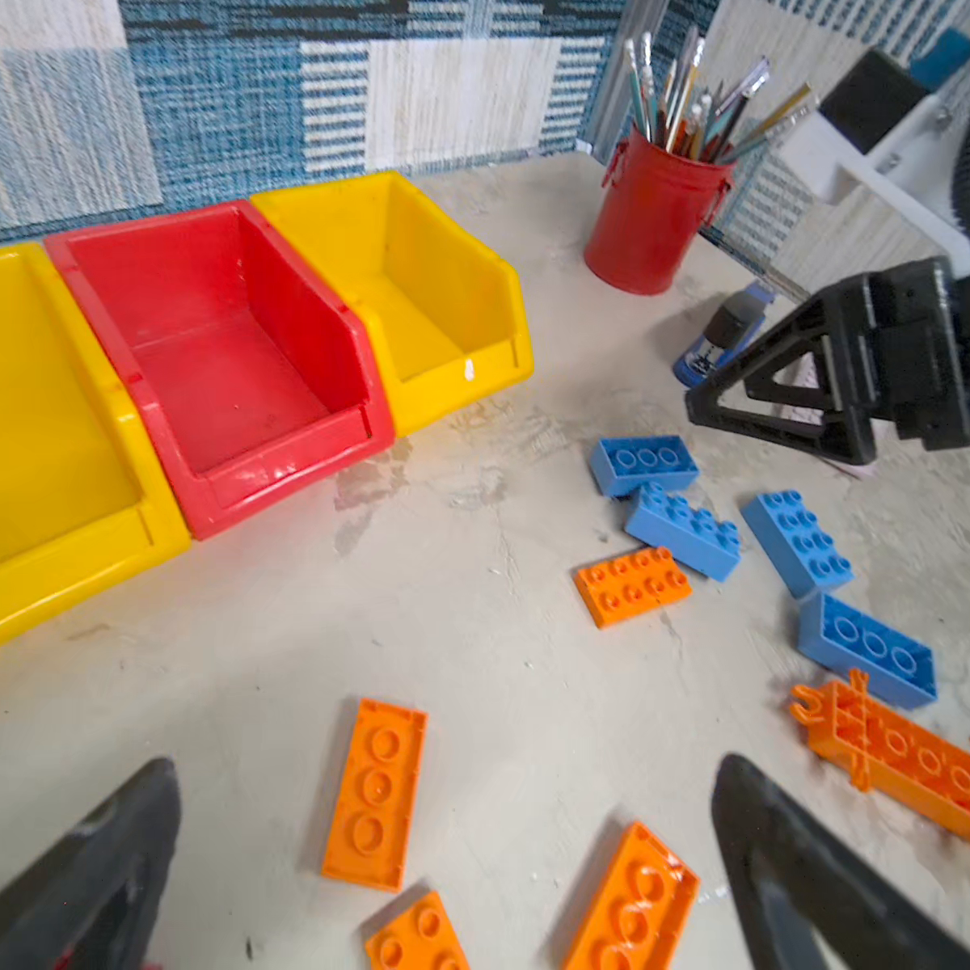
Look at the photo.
**Which way could the orange brick at column 633, row 584 slide in the image and risk hitting the orange lego at column 951, row 782, right or left?**
right

**If I put my fingers on the right side of the orange brick at column 633, row 584, from the camera's view, are they between the orange brick at column 633, row 584 and the blue brick at column 843, row 638?**
yes

**From the camera's view, if the gripper moved a little rightward, would the space between it and the blue brick at column 843, row 638 get larger or smaller?**
smaller

